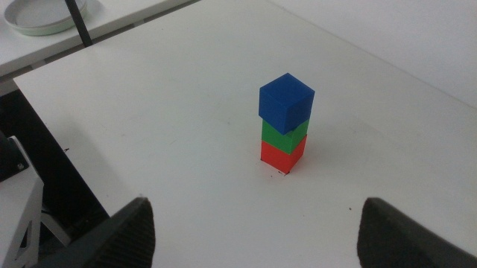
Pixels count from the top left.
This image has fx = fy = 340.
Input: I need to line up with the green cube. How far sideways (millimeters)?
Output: About 60 millimeters right, I think.
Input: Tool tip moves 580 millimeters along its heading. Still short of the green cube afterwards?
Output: Nope.
